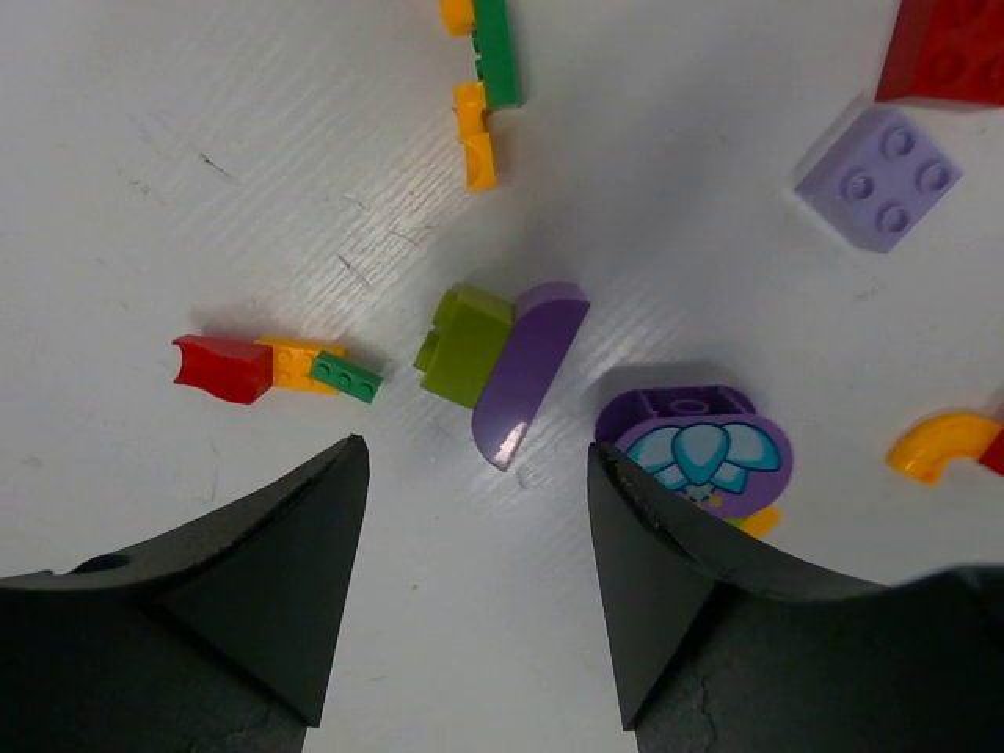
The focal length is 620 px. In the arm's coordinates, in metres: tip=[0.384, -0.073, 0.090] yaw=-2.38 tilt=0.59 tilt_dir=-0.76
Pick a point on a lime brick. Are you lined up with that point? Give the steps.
Lime brick: pixel (466, 342)
Spot straight below the gripper: (488, 390)
Offset right in the image ≈ -0.007 m
Offset up in the image ≈ 0.015 m
Image right, in the arm's axes = (cos(yaw), sin(yaw)) = (cos(-2.38), sin(-2.38)) = (-0.724, -0.690)
Image up, in the arm's axes = (-sin(yaw), cos(yaw)) = (0.690, -0.724)
Move = offset right · image right + offset up · image up = -0.007 · (-0.724, -0.690) + 0.015 · (0.690, -0.724) = (0.015, -0.006) m
Target = tip + move = (0.384, -0.073) + (0.015, -0.006) = (0.399, -0.079) m
Length of the move = √(0.015² + (-0.006)²) = 0.016 m
Lined up (within 0.02 m)? 0.016 < 0.02, so yes
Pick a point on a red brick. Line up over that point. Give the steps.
Red brick: pixel (949, 55)
Spot straight below the gripper: (488, 390)
Offset right in the image ≈ 0.133 m
Offset up in the image ≈ 0.101 m
Image right, in the arm's axes = (cos(yaw), sin(yaw)) = (cos(-2.38), sin(-2.38)) = (-0.724, -0.690)
Image up, in the arm's axes = (-sin(yaw), cos(yaw)) = (0.690, -0.724)
Move = offset right · image right + offset up · image up = 0.133 · (-0.724, -0.690) + 0.101 · (0.690, -0.724) = (-0.027, -0.165) m
Target = tip + move = (0.384, -0.073) + (-0.027, -0.165) = (0.357, -0.238) m
Length of the move = √((-0.027)² + (-0.165)²) = 0.167 m
Lined up already (within 0.02 m)? 0.167 ≥ 0.02, so no
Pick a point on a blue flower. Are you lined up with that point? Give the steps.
Blue flower: pixel (698, 447)
Spot straight below the gripper: (488, 390)
Offset right in the image ≈ 0.069 m
Offset up in the image ≈ -0.019 m
Image right, in the arm's axes = (cos(yaw), sin(yaw)) = (cos(-2.38), sin(-2.38)) = (-0.724, -0.690)
Image up, in the arm's axes = (-sin(yaw), cos(yaw)) = (0.690, -0.724)
Move = offset right · image right + offset up · image up = 0.069 · (-0.724, -0.690) + (-0.019) · (0.690, -0.724) = (-0.063, -0.034) m
Target = tip + move = (0.384, -0.073) + (-0.063, -0.034) = (0.321, -0.107) m
Length of the move = √((-0.063)² + (-0.034)²) = 0.072 m
Lined up (within 0.02 m)? 0.072 ≥ 0.02, so no
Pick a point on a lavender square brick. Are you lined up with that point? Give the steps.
Lavender square brick: pixel (879, 178)
Spot straight below the gripper: (488, 390)
Offset right in the image ≈ 0.119 m
Offset up in the image ≈ 0.067 m
Image right, in the arm's axes = (cos(yaw), sin(yaw)) = (cos(-2.38), sin(-2.38)) = (-0.724, -0.690)
Image up, in the arm's axes = (-sin(yaw), cos(yaw)) = (0.690, -0.724)
Move = offset right · image right + offset up · image up = 0.119 · (-0.724, -0.690) + 0.067 · (0.690, -0.724) = (-0.040, -0.131) m
Target = tip + move = (0.384, -0.073) + (-0.040, -0.131) = (0.344, -0.204) m
Length of the move = √((-0.040)² + (-0.131)²) = 0.137 m
Lined up (within 0.02 m)? 0.137 ≥ 0.02, so no
